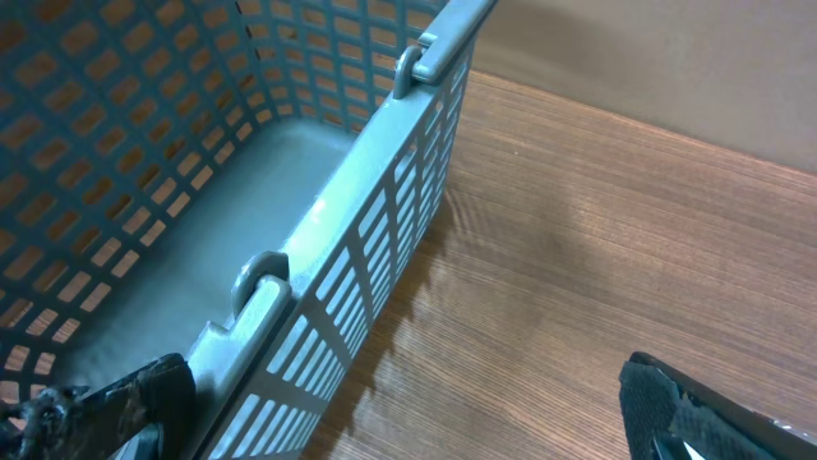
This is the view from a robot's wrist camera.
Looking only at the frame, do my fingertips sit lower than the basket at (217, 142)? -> Yes.
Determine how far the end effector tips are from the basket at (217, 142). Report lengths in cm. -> 41.6 cm from the fingertips.
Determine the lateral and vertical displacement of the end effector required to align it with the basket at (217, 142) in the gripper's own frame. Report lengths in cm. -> Move the gripper 20.4 cm left and 3.6 cm down.
